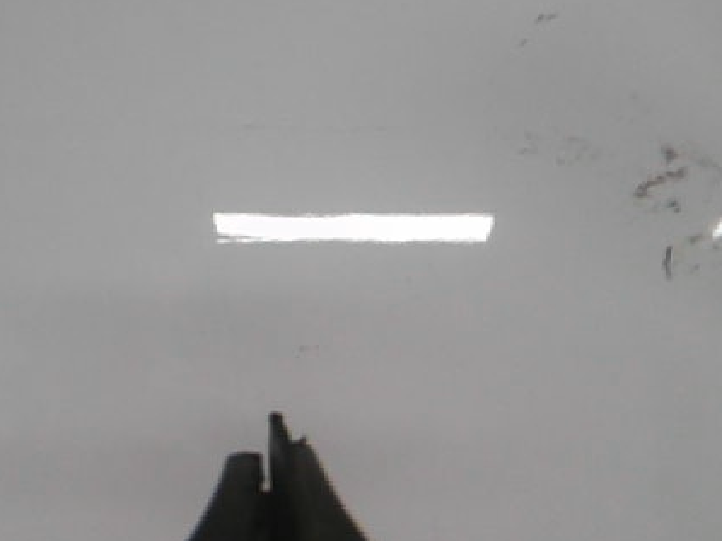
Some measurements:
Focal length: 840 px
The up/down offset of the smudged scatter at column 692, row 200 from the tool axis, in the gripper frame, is 2.3 cm down.
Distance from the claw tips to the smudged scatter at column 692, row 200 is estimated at 31.3 cm.
